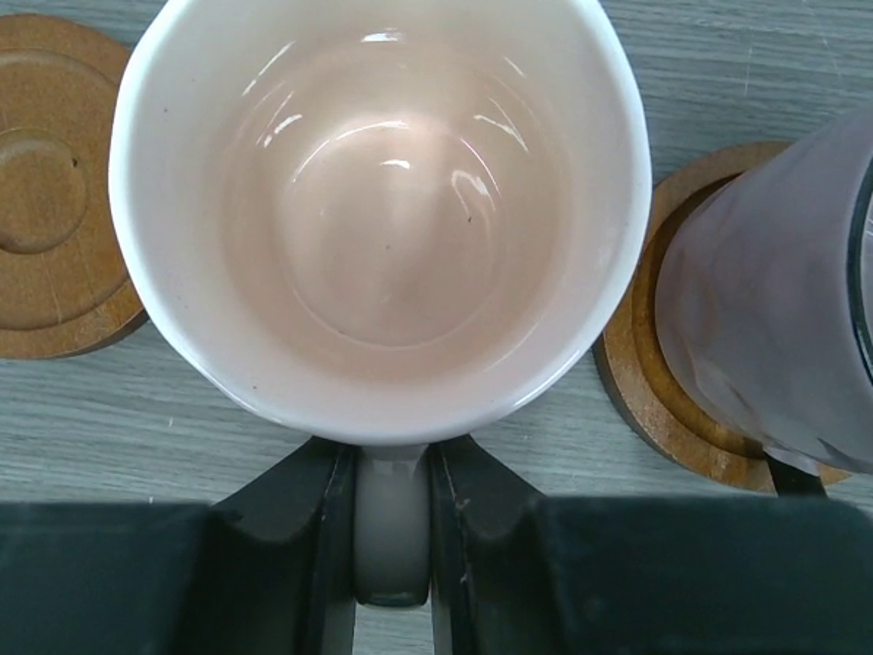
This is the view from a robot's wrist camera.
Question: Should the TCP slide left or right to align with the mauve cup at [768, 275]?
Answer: right

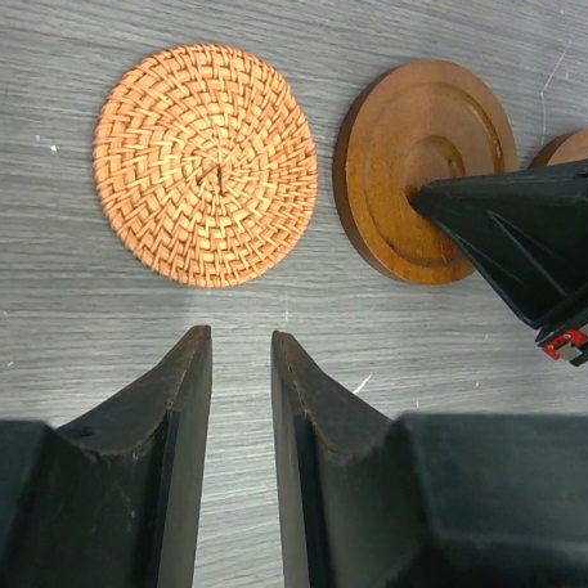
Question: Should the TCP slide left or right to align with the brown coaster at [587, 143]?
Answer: right

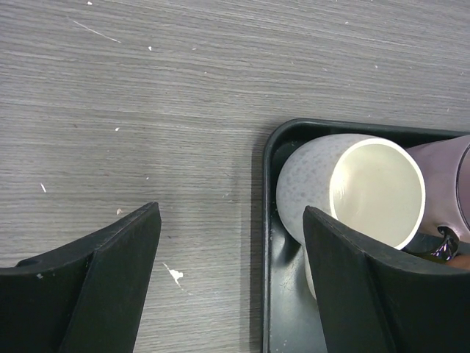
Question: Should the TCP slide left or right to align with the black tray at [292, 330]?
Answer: right

